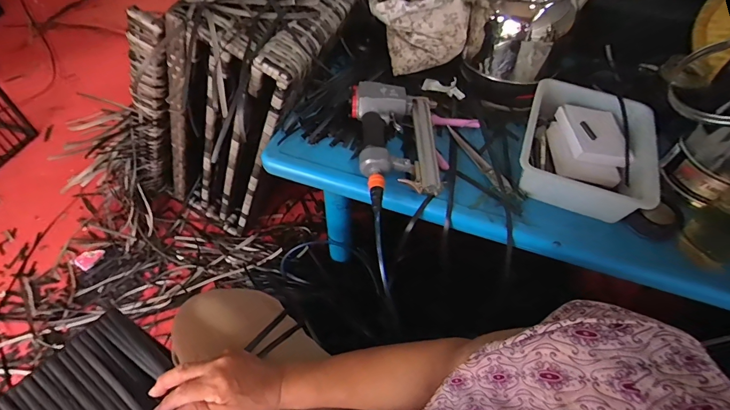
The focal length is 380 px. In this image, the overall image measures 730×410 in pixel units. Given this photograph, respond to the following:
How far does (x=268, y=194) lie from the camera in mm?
1218

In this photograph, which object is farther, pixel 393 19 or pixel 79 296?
pixel 79 296

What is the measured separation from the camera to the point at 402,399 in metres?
0.454

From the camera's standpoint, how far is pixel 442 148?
0.726 meters

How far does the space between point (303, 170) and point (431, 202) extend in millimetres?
236

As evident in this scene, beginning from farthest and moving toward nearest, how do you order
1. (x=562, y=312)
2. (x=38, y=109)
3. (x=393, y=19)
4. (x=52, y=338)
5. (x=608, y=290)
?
(x=38, y=109)
(x=52, y=338)
(x=393, y=19)
(x=608, y=290)
(x=562, y=312)

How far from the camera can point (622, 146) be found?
0.675 metres

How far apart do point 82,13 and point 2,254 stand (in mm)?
1308

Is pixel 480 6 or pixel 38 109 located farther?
pixel 38 109

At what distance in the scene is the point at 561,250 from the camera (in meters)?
0.606

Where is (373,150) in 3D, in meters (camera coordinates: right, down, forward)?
(0.014, -0.093, 0.649)

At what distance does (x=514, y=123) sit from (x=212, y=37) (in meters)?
0.575

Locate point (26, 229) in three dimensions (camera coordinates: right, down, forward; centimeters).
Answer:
(-100.7, 7.4, 113.5)

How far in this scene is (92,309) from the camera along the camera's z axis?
1000mm

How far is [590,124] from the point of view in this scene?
2.288 feet

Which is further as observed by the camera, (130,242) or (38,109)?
(38,109)

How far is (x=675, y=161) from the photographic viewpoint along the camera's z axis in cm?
64.8

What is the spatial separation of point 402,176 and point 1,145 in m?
1.403

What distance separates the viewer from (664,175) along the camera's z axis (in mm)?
691

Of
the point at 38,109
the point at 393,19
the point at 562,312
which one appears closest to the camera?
the point at 562,312

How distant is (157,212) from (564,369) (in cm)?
122.5

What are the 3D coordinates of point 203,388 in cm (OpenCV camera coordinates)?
(-18.0, 20.5, 42.5)

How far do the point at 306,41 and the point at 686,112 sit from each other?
0.582 meters
